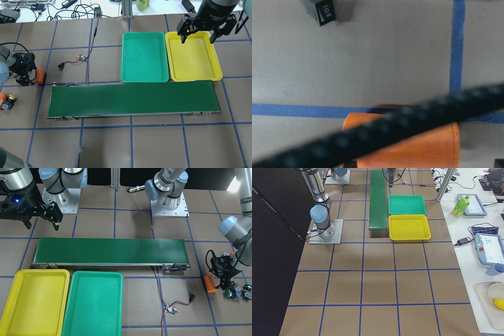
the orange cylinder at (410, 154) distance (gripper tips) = 1.4 centimeters
